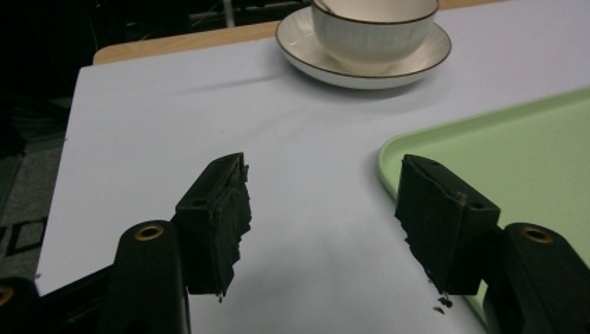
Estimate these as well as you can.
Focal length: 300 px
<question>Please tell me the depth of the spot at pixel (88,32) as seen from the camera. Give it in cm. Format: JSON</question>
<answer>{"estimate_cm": 120.3}</answer>
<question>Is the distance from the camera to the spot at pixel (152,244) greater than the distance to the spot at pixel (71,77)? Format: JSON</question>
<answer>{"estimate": false}</answer>
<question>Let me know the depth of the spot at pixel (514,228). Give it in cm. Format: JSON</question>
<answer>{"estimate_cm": 6.8}</answer>
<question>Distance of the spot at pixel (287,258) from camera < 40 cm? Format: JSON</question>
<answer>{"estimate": true}</answer>
